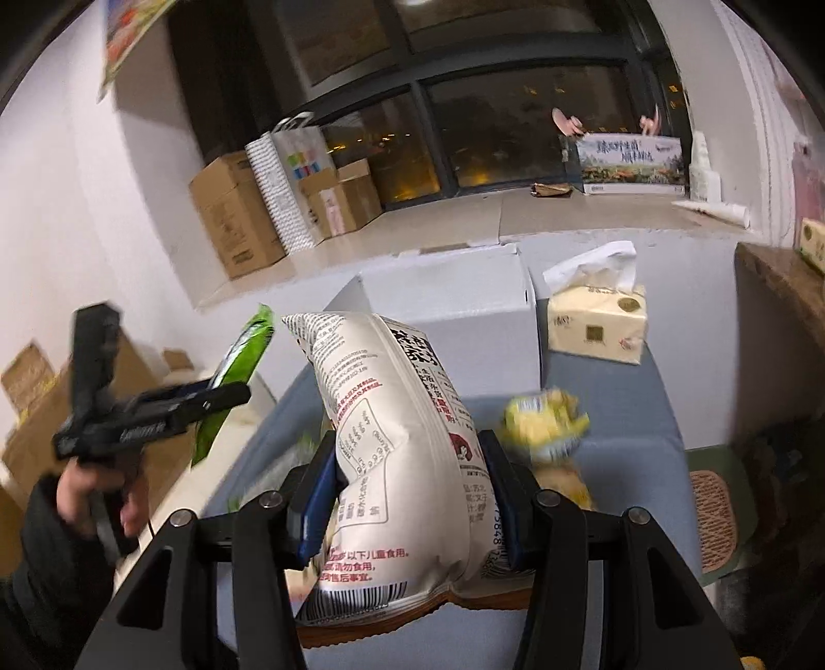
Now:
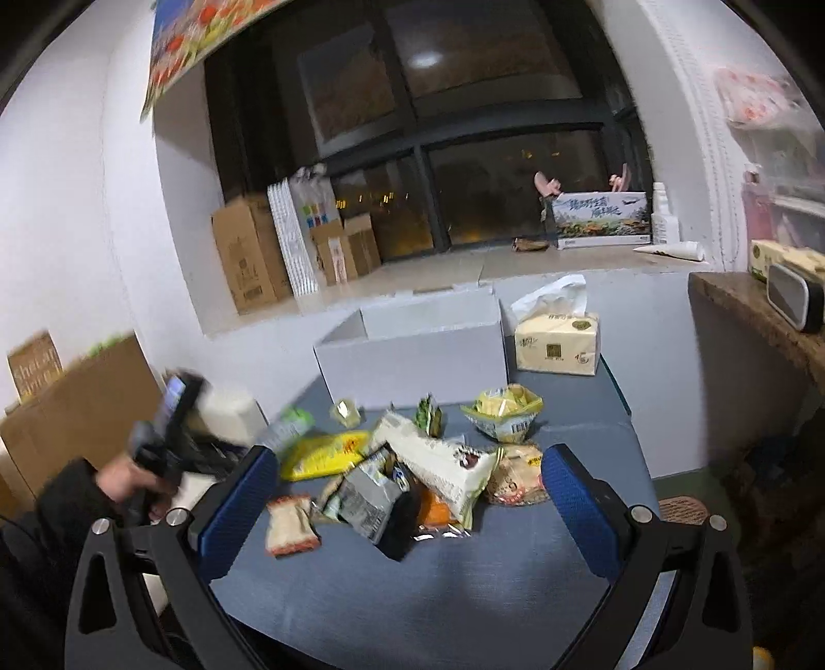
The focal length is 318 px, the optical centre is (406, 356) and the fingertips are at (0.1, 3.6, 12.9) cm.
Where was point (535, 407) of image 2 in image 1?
[581, 428]
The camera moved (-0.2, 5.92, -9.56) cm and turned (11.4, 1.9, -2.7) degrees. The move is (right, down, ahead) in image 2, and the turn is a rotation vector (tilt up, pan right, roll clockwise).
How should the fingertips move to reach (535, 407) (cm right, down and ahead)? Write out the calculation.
Match in image 1: (581, 428)
Lens distortion: significant, but it mostly cancels in the depth
Without the rotation = (581, 428) rotated by (-11.4, -1.9, 2.7) degrees = (574, 505)
Shift in y = 505 - 407 = 98 px
Pixels from centre = 505 - 356 = 149 px
Depth = (focal length · move down - pixels from centre · move ahead) / shift = (318 · 5.92 - 149 · (-9.56)) / 98 = (1882.56 - (-1424.44)) / 98 = 3307 / 98 = 33.7 cm
Right of the camera ≈ 14.7 cm
Down from the camera ≈ 5.9 cm
Offset = (right, down, depth) - fingertips = (14.7, 5.9, 33.7) - (0.1, 3.6, 12.9) = (14.6, 2.3, 20.8) cm
Between the fingers? no
